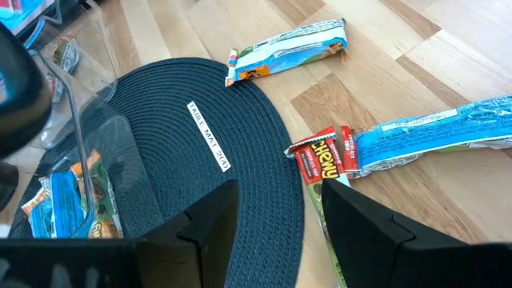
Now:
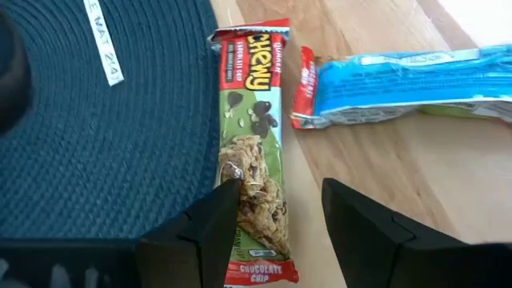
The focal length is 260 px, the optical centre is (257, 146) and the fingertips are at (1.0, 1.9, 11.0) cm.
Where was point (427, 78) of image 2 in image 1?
[426, 133]
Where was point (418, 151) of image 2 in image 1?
[439, 179]
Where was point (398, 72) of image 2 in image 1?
[407, 133]
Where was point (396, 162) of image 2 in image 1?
[424, 189]
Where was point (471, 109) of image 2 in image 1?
[465, 145]
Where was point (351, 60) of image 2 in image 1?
[375, 129]
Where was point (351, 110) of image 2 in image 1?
[382, 162]
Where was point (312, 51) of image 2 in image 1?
[348, 127]
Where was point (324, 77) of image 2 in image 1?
[359, 142]
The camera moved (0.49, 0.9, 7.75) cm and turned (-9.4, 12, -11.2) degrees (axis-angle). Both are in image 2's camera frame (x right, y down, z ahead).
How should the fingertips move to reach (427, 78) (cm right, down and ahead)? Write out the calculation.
In image 1: (426, 133)
Lens distortion: small
With the camera's turn undone = (426, 133) rotated by (9.4, -12, 11.2) degrees = (362, 119)
Parallax in x = 362 - 427 = -65 px
Pixels from centre = 362 - 257 = 105 px
Depth = (focal length * move right - pixels from centre * move ahead) / parallax = (260 * 0.49 - 105 * 7.75) / (-65) = (127.4 - 813.75) / (-65) = -686.35 / (-65) = 10.6 cm
Right of the camera = (x - centre x) * depth / focal length = (427 - 257) * 10.6 / 260 = 6.9 cm
Down from the camera = (y - centre y) * depth / focal length = (78 - 146) * 10.6 / 260 = -2.8 cm
From the fingertips = (right, down, depth) - fingertips = (6.9, -2.8, 10.6) - (1.0, 1.9, 11.0) = (5.9, -4.7, -0.4) cm
Is that point where the fingertips would close? no
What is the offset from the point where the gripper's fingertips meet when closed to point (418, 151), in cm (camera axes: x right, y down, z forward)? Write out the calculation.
In image 1: (439, 179)
Lens distortion: small
With the camera's turn undone = (439, 179) rotated by (9.4, -12, 11.2) degrees = (361, 161)
Parallax in x = 361 - 418 = -57 px
Pixels from centre = 361 - 257 = 104 px
Depth = (focal length * move right - pixels from centre * move ahead) / parallax = (260 * 0.49 - 104 * 7.75) / (-57) = (127.4 - 806) / (-57) = -678.6 / (-57) = 11.9 cm
Right of the camera = (x - centre x) * depth / focal length = (418 - 257) * 11.9 / 260 = 7.4 cm
Down from the camera = (y - centre y) * depth / focal length = (151 - 146) * 11.9 / 260 = 0.2 cm
From the fingertips = (right, down, depth) - fingertips = (7.4, 0.2, 11.9) - (1.0, 1.9, 11.0) = (6.4, -1.7, 0.9) cm
Is that point where the fingertips would close? no
